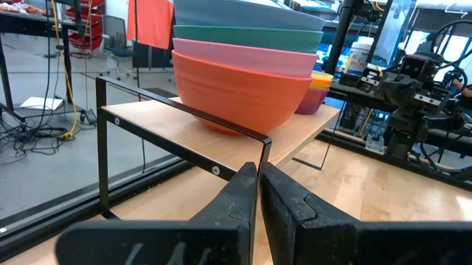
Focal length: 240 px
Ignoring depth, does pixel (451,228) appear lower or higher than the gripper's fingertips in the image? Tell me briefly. Pixel (451,228) is lower in the image.
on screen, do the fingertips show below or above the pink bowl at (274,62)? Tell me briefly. The fingertips appear below the pink bowl at (274,62) in the image.
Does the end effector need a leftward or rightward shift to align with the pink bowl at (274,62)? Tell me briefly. Easy: right.
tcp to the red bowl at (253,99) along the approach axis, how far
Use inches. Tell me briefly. About 4.1 inches along the axis.
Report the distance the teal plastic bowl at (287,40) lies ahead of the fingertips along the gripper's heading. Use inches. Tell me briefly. The teal plastic bowl at (287,40) is 4.1 inches ahead.
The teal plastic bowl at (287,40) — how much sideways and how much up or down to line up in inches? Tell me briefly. Move 1.1 inches right and 2.4 inches up.
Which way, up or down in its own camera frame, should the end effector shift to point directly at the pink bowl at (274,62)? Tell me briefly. I'd say up.
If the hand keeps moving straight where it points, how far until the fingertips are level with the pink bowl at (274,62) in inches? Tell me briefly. About 4.0 inches along the axis.
